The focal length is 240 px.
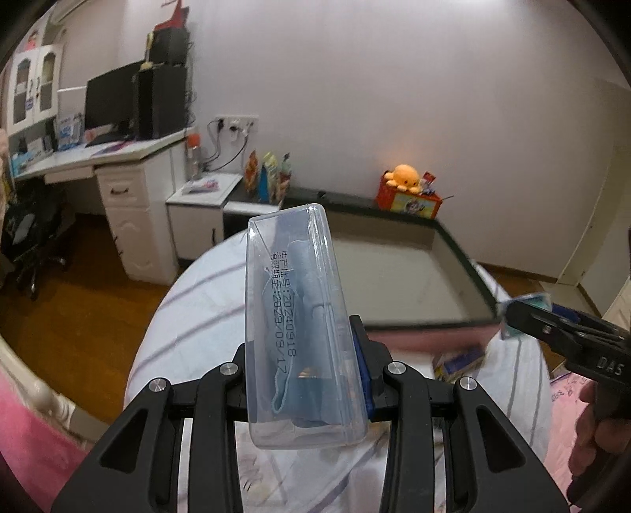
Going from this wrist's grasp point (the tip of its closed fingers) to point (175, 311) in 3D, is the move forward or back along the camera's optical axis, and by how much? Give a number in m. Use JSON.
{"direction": "forward", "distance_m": 0.102}

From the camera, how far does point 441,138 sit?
3.737 ft

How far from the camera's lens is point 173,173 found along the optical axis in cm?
101.2

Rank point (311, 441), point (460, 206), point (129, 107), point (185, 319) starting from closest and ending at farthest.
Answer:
1. point (311, 441)
2. point (185, 319)
3. point (129, 107)
4. point (460, 206)

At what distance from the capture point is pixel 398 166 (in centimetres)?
114.6

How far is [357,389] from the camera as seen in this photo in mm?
69

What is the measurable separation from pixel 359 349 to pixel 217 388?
0.055 metres

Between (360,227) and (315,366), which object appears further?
(360,227)

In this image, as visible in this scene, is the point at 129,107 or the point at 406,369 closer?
the point at 406,369

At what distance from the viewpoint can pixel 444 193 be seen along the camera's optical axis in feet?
4.423

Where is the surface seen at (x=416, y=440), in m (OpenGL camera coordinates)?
(0.027, -0.046, -0.045)

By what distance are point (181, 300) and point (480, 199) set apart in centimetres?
179.4

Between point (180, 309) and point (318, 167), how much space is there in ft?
3.968

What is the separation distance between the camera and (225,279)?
28.4 centimetres

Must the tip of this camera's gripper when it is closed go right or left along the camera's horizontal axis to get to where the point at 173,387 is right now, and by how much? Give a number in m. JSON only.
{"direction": "left", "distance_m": 0.048}

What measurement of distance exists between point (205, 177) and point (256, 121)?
0.414 m

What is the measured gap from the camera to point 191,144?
1.063 meters

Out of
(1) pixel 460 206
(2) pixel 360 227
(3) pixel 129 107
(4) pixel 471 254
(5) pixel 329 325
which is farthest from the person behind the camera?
(4) pixel 471 254

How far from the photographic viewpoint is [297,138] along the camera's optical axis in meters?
1.189

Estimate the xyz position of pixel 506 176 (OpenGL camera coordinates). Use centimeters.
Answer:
(138.3, 58.8, -121.6)

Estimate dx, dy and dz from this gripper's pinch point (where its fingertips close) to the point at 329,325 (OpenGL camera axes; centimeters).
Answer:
(0.7, 1.2, 4.6)

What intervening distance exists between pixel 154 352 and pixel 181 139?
3.902ft

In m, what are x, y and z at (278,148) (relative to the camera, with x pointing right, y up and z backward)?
(-0.169, 0.603, -1.222)

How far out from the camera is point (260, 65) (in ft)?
3.063

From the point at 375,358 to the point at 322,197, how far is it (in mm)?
1209

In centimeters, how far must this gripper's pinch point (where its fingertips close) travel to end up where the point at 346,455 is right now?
12.7

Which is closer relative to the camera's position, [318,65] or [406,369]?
[406,369]
